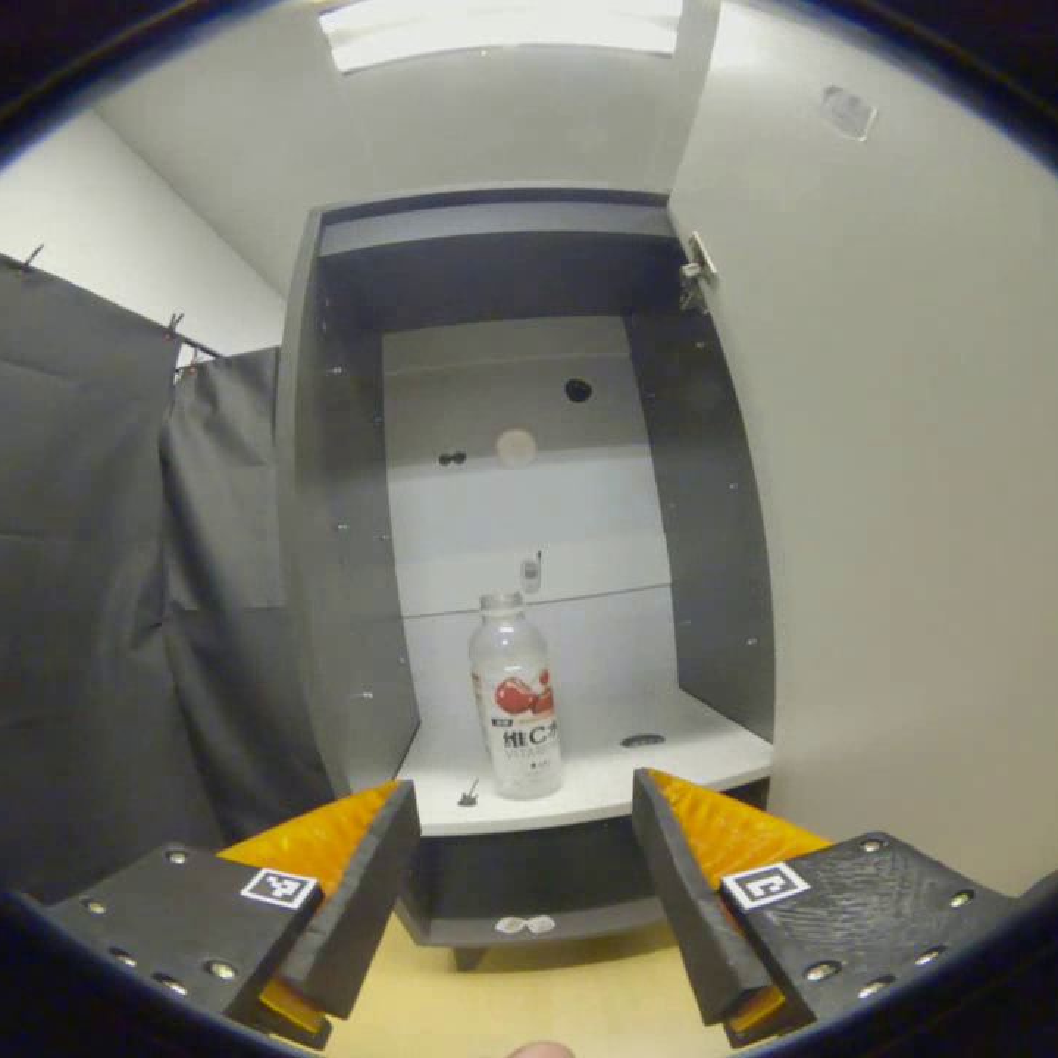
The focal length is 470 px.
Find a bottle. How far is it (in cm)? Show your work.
Pixel: (510, 673)
Endpoints: (476, 702), (553, 689)
Size in the image = √((553 − 476)² + (702 − 689)²) = 78 px
Physical size ≈ 6.1 cm
Depth = focal length × physical size ÷ size in the image = 470 × 6.1 ÷ 78 = 36.8 cm
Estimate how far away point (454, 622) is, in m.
0.575
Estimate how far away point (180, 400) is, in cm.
96.7
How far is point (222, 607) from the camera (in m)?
0.863
